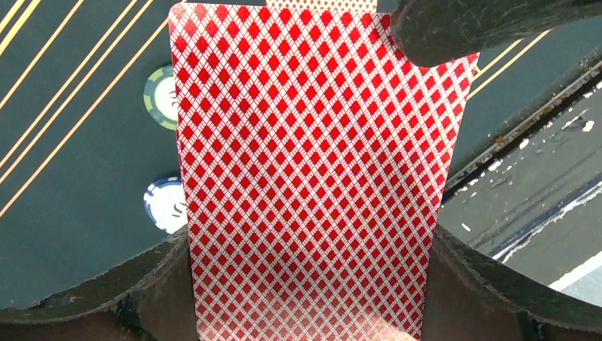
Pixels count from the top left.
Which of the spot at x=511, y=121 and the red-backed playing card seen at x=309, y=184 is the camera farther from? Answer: the spot at x=511, y=121
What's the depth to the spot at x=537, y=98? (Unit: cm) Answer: 26.9 cm, roughly.
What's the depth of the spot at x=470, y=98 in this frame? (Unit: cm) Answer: 26.7 cm.
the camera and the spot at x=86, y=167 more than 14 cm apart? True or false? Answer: true
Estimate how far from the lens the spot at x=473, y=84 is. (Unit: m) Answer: 0.264 m, roughly.
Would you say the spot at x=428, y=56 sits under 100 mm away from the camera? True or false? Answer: true
